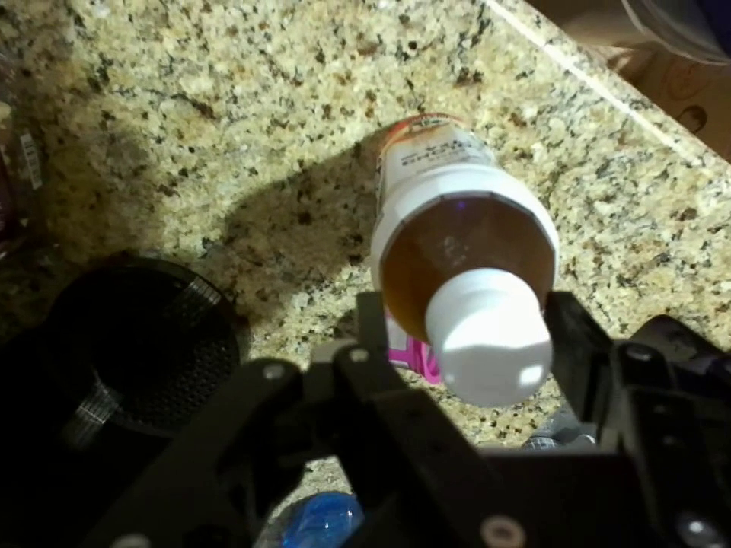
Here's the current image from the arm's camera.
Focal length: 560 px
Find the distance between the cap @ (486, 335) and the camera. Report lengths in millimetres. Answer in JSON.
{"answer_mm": 141}
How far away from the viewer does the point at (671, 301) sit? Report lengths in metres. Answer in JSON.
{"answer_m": 0.362}
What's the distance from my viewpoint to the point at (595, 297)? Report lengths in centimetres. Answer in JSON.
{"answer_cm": 36.2}
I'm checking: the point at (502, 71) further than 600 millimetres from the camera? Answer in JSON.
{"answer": false}
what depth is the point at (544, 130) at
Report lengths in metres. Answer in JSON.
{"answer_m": 0.320}
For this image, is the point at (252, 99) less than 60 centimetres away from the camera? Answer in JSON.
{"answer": true}
